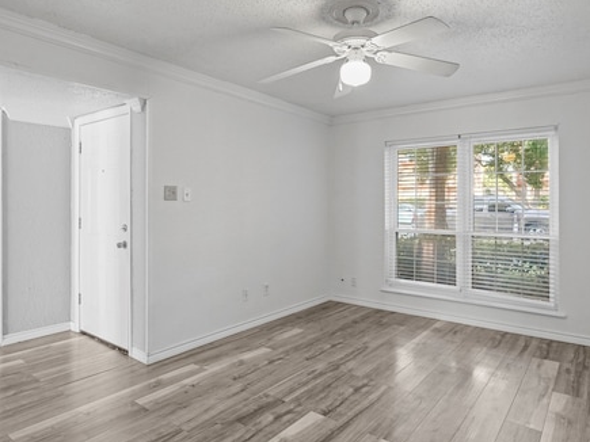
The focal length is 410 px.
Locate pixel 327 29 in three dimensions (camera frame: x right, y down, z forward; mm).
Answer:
(222, -1290, 2661)

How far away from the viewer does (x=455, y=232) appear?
4.59m

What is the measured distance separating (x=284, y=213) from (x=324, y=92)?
148 cm

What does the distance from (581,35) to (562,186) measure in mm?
1653

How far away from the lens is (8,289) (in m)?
4.06

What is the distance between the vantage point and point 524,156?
4.11 meters

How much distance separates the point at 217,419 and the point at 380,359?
4.92ft

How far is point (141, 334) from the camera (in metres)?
3.56

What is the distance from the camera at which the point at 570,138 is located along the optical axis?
3.79 metres

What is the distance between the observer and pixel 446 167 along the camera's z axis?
15.2ft

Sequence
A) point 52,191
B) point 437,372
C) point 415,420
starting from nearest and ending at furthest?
point 415,420
point 437,372
point 52,191

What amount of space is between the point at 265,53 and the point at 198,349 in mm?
2634

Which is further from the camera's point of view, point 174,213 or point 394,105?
point 394,105

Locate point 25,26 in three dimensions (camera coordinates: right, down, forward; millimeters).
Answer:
(-1718, -1247, 2619)

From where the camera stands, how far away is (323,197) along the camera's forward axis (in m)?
5.48

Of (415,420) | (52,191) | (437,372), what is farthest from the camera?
(52,191)

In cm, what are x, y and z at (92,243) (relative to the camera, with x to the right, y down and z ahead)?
(-199, 21, 415)

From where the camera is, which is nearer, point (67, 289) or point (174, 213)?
point (174, 213)

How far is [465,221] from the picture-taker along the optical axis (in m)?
4.50

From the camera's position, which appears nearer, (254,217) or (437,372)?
(437,372)

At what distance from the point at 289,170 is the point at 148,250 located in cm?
202

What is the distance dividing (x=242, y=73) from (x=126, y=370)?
8.81 ft

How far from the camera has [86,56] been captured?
9.80 feet
